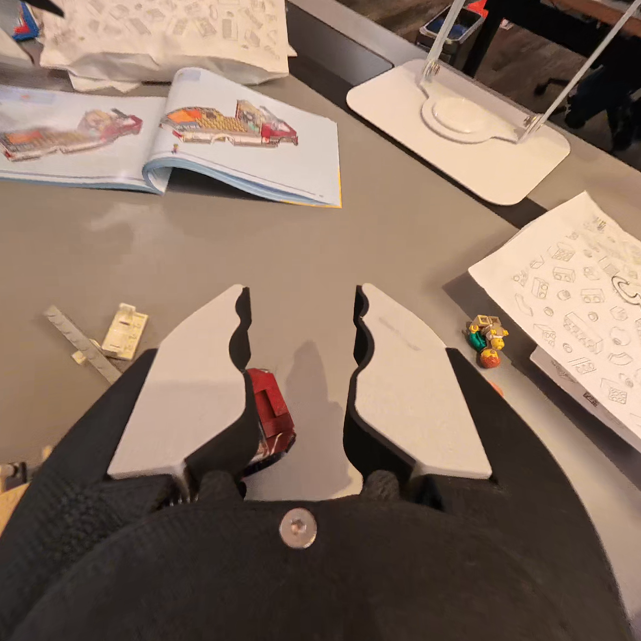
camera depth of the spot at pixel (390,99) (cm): 36.7
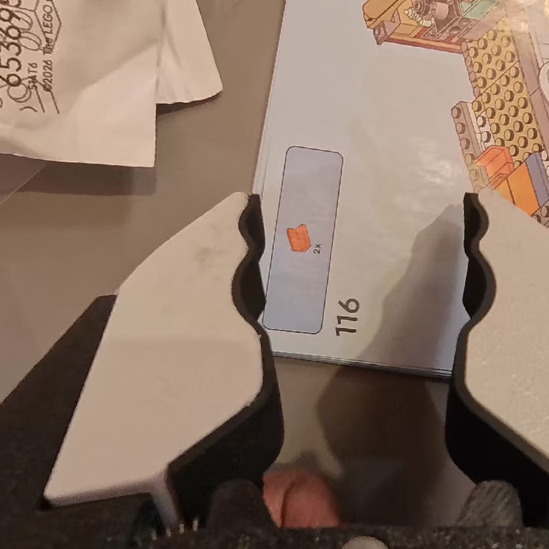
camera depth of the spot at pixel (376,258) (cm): 14.6
